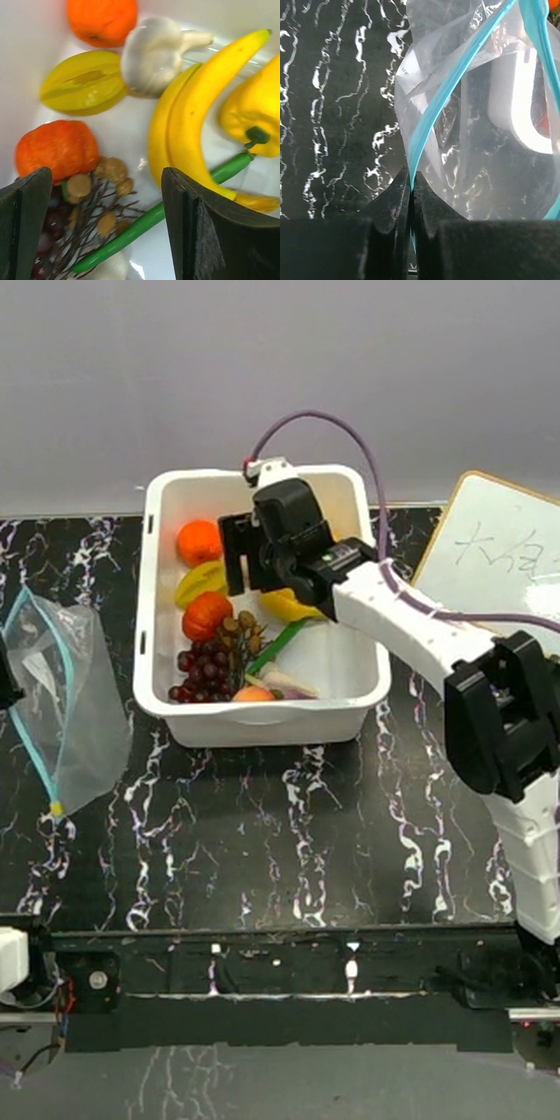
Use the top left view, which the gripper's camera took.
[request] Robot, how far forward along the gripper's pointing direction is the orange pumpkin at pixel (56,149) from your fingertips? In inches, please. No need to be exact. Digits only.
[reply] 2
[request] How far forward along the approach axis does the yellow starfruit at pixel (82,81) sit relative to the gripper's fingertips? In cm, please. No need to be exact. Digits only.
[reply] 12
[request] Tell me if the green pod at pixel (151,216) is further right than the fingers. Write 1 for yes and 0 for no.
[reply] 1
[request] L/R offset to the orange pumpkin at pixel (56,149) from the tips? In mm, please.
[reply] left by 44
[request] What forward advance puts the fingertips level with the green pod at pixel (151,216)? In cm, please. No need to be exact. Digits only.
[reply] 2
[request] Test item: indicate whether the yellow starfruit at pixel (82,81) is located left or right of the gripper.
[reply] left
